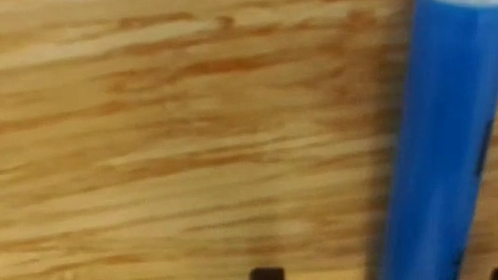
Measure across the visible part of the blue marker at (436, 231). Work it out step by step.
True size ≈ 1.7 cm
Opposite edges: (384, 221), (468, 238)
Size in pixels = √((468 − 384)² + (238 − 221)²) = 86 px
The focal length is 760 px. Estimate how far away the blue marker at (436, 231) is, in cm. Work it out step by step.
Depth = focal length × true size / size in pixels = 760 × 1.7 / 86 = 15.0 cm
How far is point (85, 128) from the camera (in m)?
0.154
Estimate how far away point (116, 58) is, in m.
0.147
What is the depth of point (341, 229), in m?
0.167
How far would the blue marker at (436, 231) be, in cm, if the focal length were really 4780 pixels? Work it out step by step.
Depth = focal length × true size / size in pixels = 4780 × 1.7 / 86 = 94.5 cm
